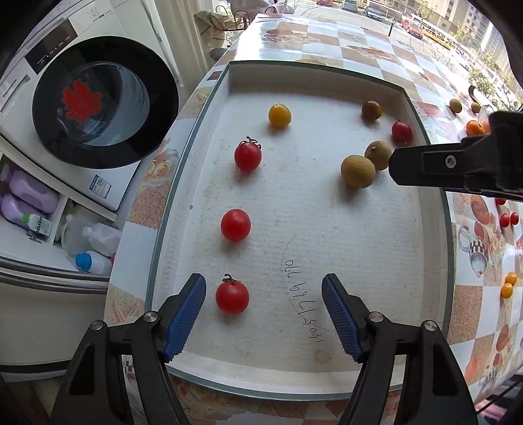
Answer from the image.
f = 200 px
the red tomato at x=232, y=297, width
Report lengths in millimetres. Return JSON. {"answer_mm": 23}
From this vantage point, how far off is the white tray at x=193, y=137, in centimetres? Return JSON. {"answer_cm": 14.3}
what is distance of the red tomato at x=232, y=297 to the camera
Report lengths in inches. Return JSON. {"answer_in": 4.6}
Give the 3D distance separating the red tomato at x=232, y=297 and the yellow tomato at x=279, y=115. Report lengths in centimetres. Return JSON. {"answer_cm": 15.1}
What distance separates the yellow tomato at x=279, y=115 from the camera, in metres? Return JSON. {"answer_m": 0.160}
